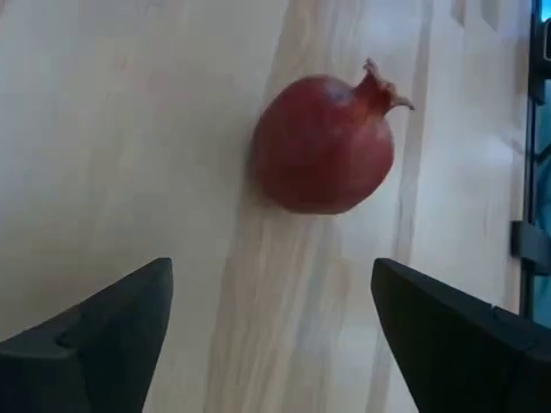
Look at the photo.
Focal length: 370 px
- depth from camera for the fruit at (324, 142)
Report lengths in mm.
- around 114 mm
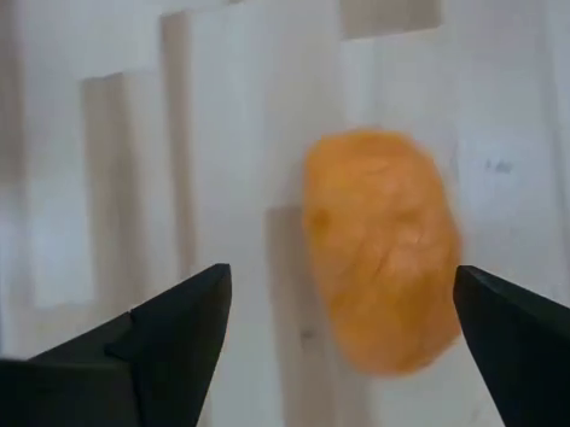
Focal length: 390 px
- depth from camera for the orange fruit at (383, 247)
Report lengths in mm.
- around 126 mm
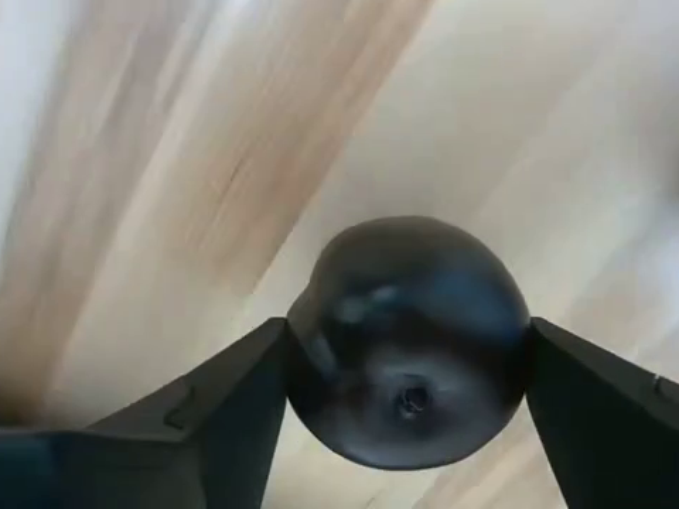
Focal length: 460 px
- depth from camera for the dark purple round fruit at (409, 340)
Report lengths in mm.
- around 86 mm
